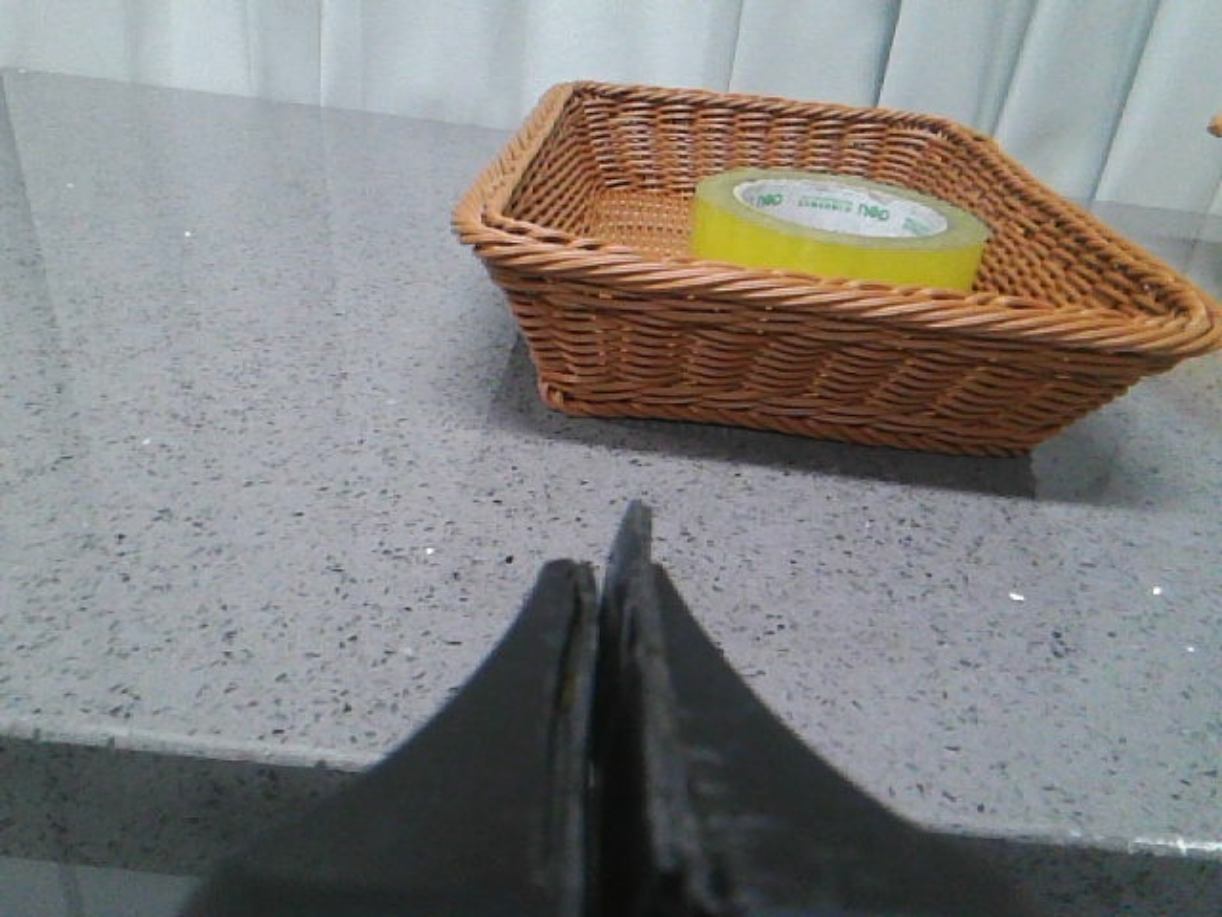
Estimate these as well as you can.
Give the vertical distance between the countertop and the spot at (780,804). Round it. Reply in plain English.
Measured up from the countertop, the spot at (780,804) is at 10 cm.
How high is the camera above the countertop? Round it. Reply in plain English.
The camera is 15 cm above the countertop.
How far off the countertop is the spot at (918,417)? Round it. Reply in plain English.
The spot at (918,417) is 2 cm above the countertop.
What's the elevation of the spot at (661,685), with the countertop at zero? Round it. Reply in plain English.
Measured up from the countertop, the spot at (661,685) is at 9 cm.
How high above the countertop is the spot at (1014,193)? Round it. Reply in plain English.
Relative to the countertop, the height of the spot at (1014,193) is 6 cm.
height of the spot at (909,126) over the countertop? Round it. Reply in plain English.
Relative to the countertop, the height of the spot at (909,126) is 6 cm.
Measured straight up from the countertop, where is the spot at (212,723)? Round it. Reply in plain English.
Measured up from the countertop, the spot at (212,723) is at 0 cm.
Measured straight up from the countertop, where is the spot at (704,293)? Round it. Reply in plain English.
Relative to the countertop, the height of the spot at (704,293) is 6 cm.
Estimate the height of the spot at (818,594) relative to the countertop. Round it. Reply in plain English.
Measured up from the countertop, the spot at (818,594) is at 0 cm.
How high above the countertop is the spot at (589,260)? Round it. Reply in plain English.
Relative to the countertop, the height of the spot at (589,260) is 7 cm.
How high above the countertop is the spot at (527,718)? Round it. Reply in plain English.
Relative to the countertop, the height of the spot at (527,718) is 9 cm.
